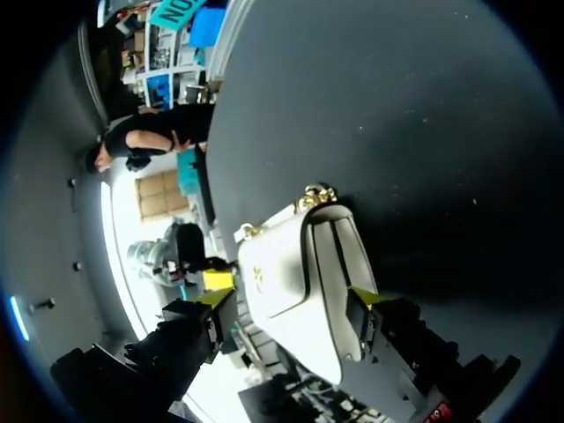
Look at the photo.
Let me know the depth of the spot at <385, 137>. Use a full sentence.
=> Relative to the camera, the spot at <385, 137> sits at a depth of 9.6 cm.
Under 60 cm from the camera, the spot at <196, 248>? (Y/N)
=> Y
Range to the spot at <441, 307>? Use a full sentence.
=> From the viewpoint of this photo, the spot at <441, 307> is 8.0 cm away.
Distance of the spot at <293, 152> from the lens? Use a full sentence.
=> The image puts the spot at <293, 152> at a depth of 18.5 cm.
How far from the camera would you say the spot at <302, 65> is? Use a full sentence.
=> The camera sees the spot at <302, 65> at a depth of 13.4 cm.
